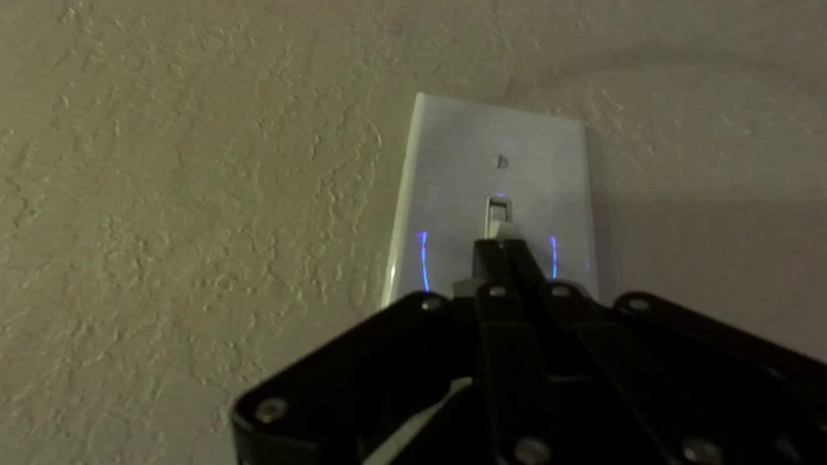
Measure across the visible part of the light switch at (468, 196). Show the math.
Physical size ≈ 8.2 cm
Edge pixels: (397, 199), (590, 192)
Apparent size = sqrt((590 - 397)^2 + (199 - 192)^2) = 193 px
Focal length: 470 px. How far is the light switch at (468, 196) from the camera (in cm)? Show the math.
Distance = focal length * physical size / apparent size = 470 * 8.2 / 193 = 20.0 cm
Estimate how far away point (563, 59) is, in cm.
24.2
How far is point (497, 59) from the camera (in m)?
0.237
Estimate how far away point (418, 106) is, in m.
0.214
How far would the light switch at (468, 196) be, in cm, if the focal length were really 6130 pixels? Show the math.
Distance = focal length * physical size / apparent size = 6130 * 8.2 / 193 = 260.4 cm
